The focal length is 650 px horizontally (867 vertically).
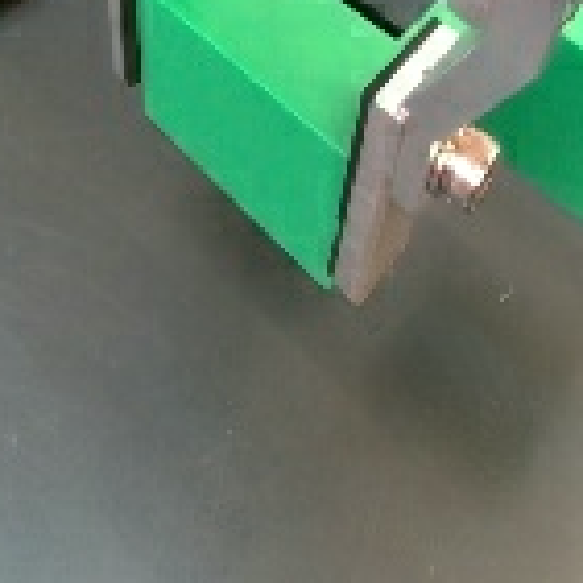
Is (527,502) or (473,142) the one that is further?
(527,502)

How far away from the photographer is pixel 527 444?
185 mm

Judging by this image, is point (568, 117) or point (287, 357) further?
point (287, 357)

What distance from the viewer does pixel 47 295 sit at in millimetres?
192

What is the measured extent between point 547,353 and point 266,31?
113mm

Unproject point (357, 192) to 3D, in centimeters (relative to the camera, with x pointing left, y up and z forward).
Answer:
(-1.2, 1.4, 12.4)

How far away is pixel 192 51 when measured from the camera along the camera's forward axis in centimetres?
14.4

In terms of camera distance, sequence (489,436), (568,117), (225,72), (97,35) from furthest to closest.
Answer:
(97,35) > (489,436) > (568,117) > (225,72)

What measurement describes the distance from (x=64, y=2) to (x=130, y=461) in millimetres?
166

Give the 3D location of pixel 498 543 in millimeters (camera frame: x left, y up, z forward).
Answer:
(-51, -47, 170)

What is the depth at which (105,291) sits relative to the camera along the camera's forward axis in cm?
19.5

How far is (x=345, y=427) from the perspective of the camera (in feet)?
0.60

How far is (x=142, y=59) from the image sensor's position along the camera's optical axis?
15.7 cm

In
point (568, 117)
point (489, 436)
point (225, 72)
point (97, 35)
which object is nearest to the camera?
point (225, 72)

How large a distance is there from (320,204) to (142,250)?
0.284 feet

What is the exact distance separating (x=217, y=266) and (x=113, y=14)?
0.07 m

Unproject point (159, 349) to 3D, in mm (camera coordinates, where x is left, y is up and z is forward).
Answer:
(39, -13, 187)

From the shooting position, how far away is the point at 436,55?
115 mm

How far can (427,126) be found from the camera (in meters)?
0.11

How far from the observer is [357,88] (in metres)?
0.14

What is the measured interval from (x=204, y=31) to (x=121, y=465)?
0.09 meters

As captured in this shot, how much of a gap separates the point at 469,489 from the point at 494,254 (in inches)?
2.55
